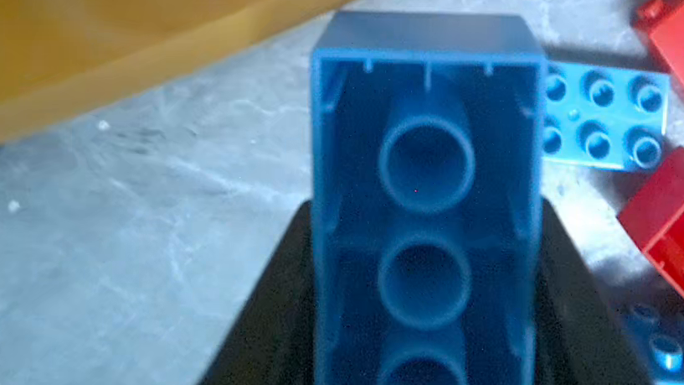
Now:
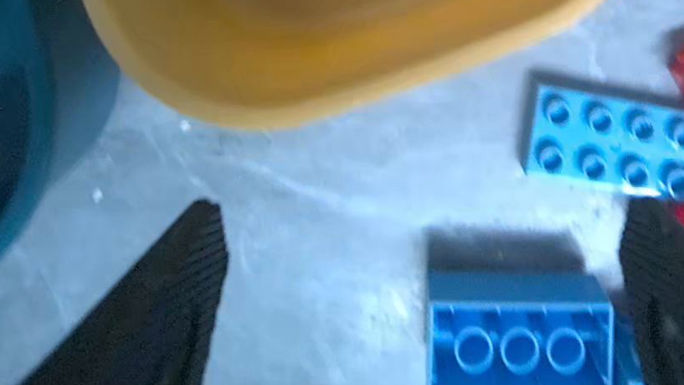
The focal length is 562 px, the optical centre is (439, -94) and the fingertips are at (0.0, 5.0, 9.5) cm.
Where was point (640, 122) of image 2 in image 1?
[598, 87]
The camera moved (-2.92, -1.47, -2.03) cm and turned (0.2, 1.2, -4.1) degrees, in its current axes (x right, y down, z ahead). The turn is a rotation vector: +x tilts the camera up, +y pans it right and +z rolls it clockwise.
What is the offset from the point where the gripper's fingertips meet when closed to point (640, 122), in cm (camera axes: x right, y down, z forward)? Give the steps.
In image 1: (598, 87)
Lens distortion: small
With the camera's turn undone = (598, 87) rotated by (-0.2, -1.2, 4.1) degrees = (572, 99)
Parallax in x = 572 − 640 = -68 px
Pixels from centre = 572 − 439 = 133 px
Depth = (focal length × move right − pixels from centre × move ahead) / parallax = (562 × (-2.92) − 133 × (-2.03)) / (-68) = (-1641.04 − (-269.99)) / (-68) = -1371.05 / (-68) = 20.2 cm
Right of the camera ≈ 7.2 cm
Down from the camera ≈ 7.2 cm
From the fingertips = (right, down, depth) − fingertips = (7.2, 7.2, 20.2) − (0.0, 5.0, 9.5) = (7.2, 2.2, 10.7) cm
Between the fingers? no
